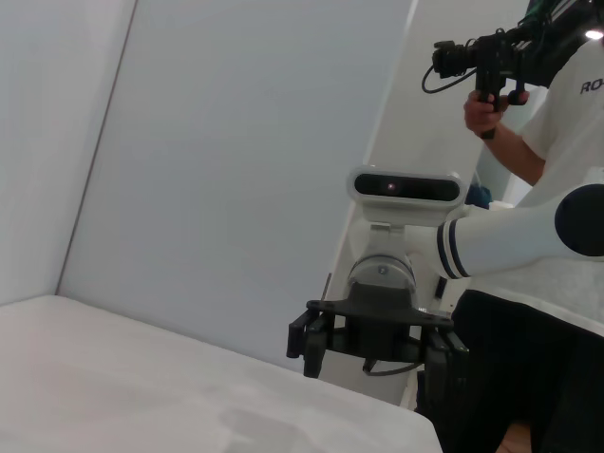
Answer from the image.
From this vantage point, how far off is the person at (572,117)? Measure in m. ~1.089 metres
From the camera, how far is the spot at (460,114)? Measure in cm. ~196.9 centimetres
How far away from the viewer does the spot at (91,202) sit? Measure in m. ~0.868 metres
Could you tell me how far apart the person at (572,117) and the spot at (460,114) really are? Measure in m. ~0.898 metres
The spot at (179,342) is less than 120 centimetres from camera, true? Yes
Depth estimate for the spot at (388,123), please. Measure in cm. ~200.3 centimetres
